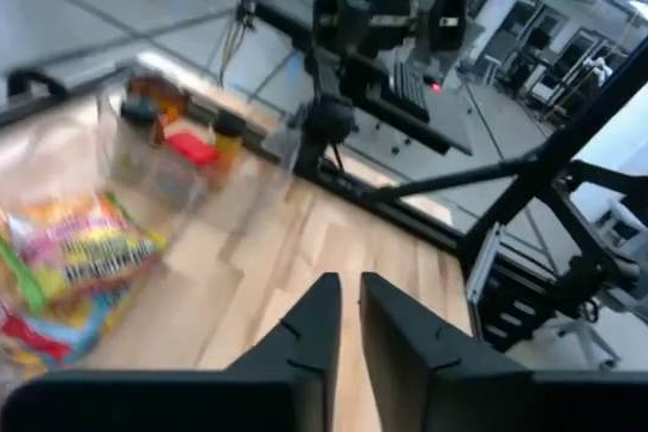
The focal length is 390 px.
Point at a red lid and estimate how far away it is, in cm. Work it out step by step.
Location: (184, 142)
Edge pixels: (173, 135), (213, 162)
Size in the image = sqrt((213 - 173)^2 + (162 - 135)^2) = 48 px
Real size: about 6.2 cm
Depth = focal length * real size / size in the image = 390 * 6.2 / 48 = 50.4 cm
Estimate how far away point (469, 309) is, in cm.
66.1
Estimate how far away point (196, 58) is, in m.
3.10
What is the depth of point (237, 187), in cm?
62.4
